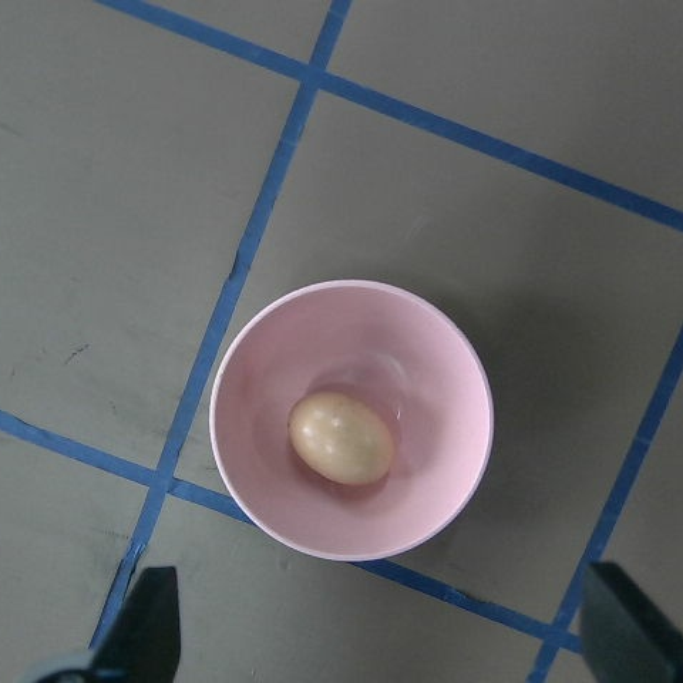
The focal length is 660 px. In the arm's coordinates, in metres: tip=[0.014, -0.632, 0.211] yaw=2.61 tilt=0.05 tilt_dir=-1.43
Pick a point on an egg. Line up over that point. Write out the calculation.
Egg: at (337, 434)
Spot straight below the gripper: (360, 435)
Offset right in the image: about -0.012 m
Offset up in the image: about 0.000 m
Image right, in the arm's axes = (cos(yaw), sin(yaw)) = (cos(2.61), sin(2.61)) = (-0.862, 0.507)
Image up, in the arm's axes = (-sin(yaw), cos(yaw)) = (-0.507, -0.862)
Move = offset right * image right + offset up * image up = -0.012 * (-0.862, 0.507) + 0.000 * (-0.507, -0.862) = (0.010, -0.006) m
New position = tip + move = (0.014, -0.632) + (0.010, -0.006) = (0.024, -0.638) m
Length of the move = sqrt(0.010^2 + (-0.006)^2) = 0.012 m
Lined up to begin with (within 0.02 m)? 0.012 < 0.02, so yes
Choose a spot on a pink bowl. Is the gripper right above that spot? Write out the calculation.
Pink bowl: at (372, 342)
Spot straight below the gripper: (360, 435)
Offset right in the image: about 0.007 m
Offset up in the image: about 0.046 m
Image right, in the arm's axes = (cos(yaw), sin(yaw)) = (cos(2.61), sin(2.61)) = (-0.862, 0.507)
Image up, in the arm's axes = (-sin(yaw), cos(yaw)) = (-0.507, -0.862)
Move = offset right * image right + offset up * image up = 0.007 * (-0.862, 0.507) + 0.046 * (-0.507, -0.862) = (-0.029, -0.036) m
New position = tip + move = (0.014, -0.632) + (-0.029, -0.036) = (-0.015, -0.668) m
Length of the move = sqrt((-0.029)^2 + (-0.036)^2) = 0.046 m
Lined up (within 0.02 m)? 0.046 >= 0.02, so no
